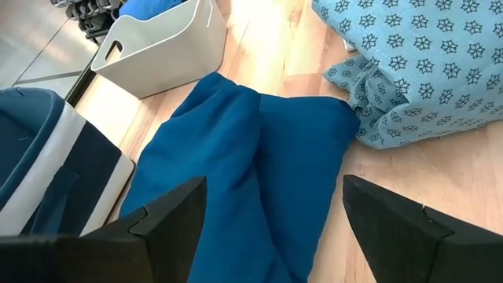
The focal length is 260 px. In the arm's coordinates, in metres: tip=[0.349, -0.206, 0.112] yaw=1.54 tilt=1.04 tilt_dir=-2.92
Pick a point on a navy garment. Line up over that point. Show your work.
Navy garment: pixel (251, 180)
Going straight down, the gripper lands at: (326, 251)
Gap right in the picture ≈ -0.034 m
Gap up in the picture ≈ 0.036 m
Picture right, in the arm's axes = (cos(yaw), sin(yaw)) = (cos(1.54), sin(1.54)) = (0.031, 1.000)
Picture up, in the arm's axes = (-sin(yaw), cos(yaw)) = (-1.000, 0.031)
Move = gap right · picture right + gap up · picture up = -0.034 · (0.031, 1.000) + 0.036 · (-1.000, 0.031) = (-0.037, -0.033) m
Goal = tip + move = (0.349, -0.206) + (-0.037, -0.033) = (0.312, -0.239) m
Length of the move = √((-0.037)² + (-0.033)²) = 0.050 m
Lined up to begin with (within 0.02 m)? 0.050 ≥ 0.02, so no
